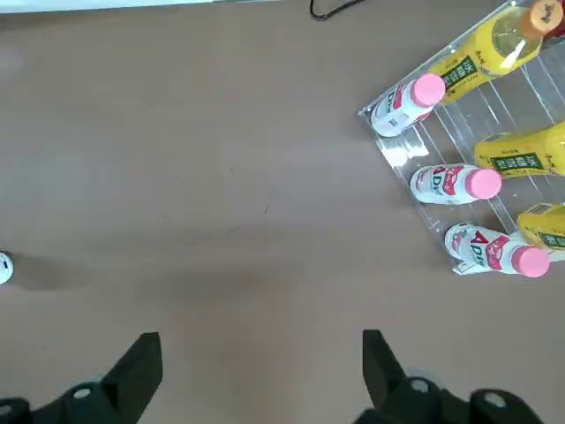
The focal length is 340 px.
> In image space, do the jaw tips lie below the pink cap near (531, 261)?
yes
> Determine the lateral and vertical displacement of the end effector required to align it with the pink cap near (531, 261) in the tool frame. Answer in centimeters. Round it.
right by 32; down by 4
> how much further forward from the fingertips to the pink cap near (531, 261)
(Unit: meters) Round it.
0.27
